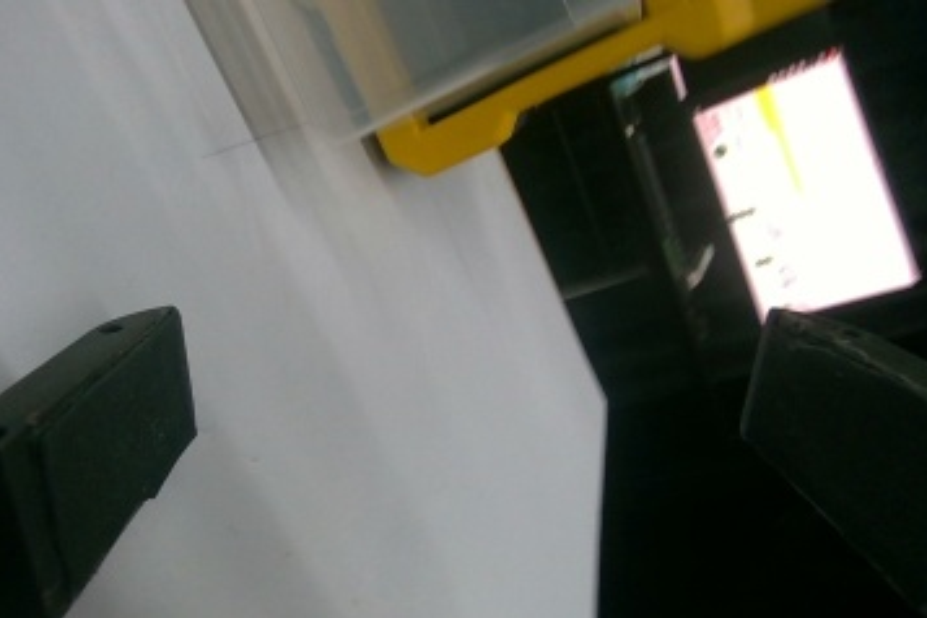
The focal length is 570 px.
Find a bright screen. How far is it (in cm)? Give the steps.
Location: (801, 183)
Edges: (767, 81), (842, 303)
Size in the image = √((842 - 767)² + (303 - 81)²) = 234 px
Actual size ≈ 61.6 cm
Distance from the camera = focal length · actual size / size in the image = 570 · 61.6 / 234 = 150.1 cm
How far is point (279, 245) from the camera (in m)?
0.161
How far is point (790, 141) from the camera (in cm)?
147.1
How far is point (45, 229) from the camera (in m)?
0.103
